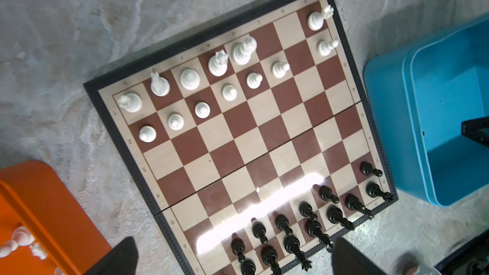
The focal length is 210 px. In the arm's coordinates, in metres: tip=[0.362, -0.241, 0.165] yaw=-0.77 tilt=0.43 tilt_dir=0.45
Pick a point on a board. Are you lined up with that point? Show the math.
Board: pixel (246, 144)
Spot straight below the gripper: (212, 169)
Error right in the picture ≈ 0.039 m
Error up in the picture ≈ 0.026 m
Picture right, in the arm's axes = (cos(yaw), sin(yaw)) = (cos(-0.77), sin(-0.77)) = (0.718, -0.696)
Picture up, in the arm's axes = (-sin(yaw), cos(yaw)) = (0.696, 0.718)
Move = error right × picture right + error up × picture up = 0.039 × (0.718, -0.696) + 0.026 × (0.696, 0.718) = (0.046, -0.008) m
Goal = tip + move = (0.362, -0.241) + (0.046, -0.008) = (0.408, -0.249) m
Length of the move = √(0.046² + (-0.008)²) = 0.047 m
Lined up (within 0.02 m)? 0.047 ≥ 0.02, so no
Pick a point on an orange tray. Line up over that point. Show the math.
Orange tray: pixel (40, 194)
Spot straight below the gripper: (212, 169)
Error right in the picture ≈ -0.159 m
Error up in the picture ≈ -0.010 m
Picture right, in the arm's axes = (cos(yaw), sin(yaw)) = (cos(-0.77), sin(-0.77)) = (0.718, -0.696)
Picture up, in the arm's axes = (-sin(yaw), cos(yaw)) = (0.696, 0.718)
Move = error right × picture right + error up × picture up = -0.159 × (0.718, -0.696) + (-0.010) × (0.696, 0.718) = (-0.121, 0.103) m
Goal = tip + move = (0.362, -0.241) + (-0.121, 0.103) = (0.241, -0.138) m
Length of the move = √((-0.121)² + 0.103²) = 0.159 m
Already lined up (within 0.02 m)? 0.159 ≥ 0.02, so no
